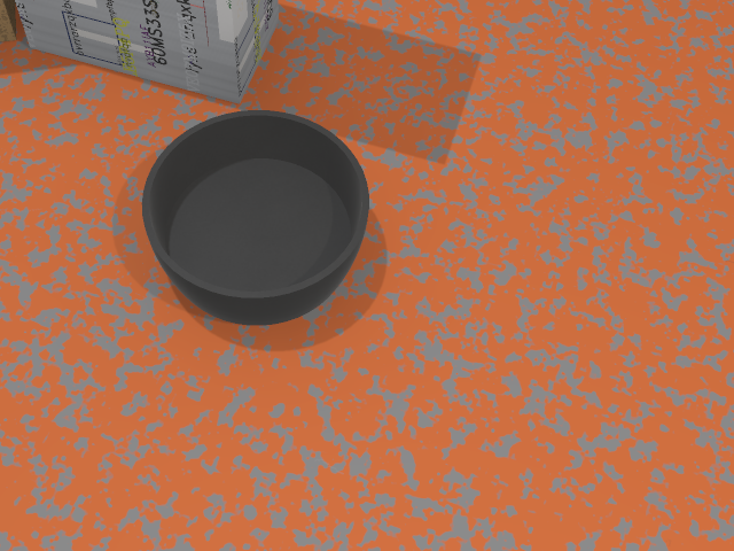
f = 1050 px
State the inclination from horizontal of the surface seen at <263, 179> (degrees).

0 deg

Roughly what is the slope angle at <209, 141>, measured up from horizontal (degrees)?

84 deg

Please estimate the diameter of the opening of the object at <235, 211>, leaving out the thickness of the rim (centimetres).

6 cm

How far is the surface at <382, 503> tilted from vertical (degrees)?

90 deg

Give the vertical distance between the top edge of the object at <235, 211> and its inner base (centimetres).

2 cm

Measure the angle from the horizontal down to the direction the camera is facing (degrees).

59 deg

